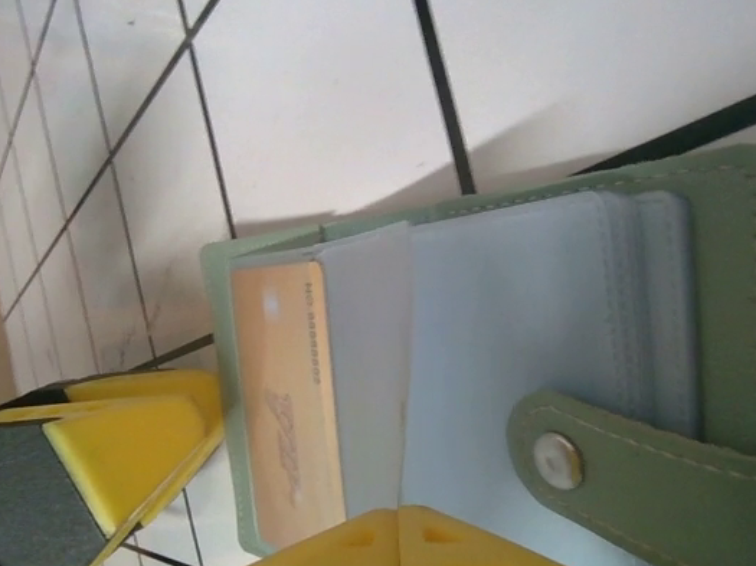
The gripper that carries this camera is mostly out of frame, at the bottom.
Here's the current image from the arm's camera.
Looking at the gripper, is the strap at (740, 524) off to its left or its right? right
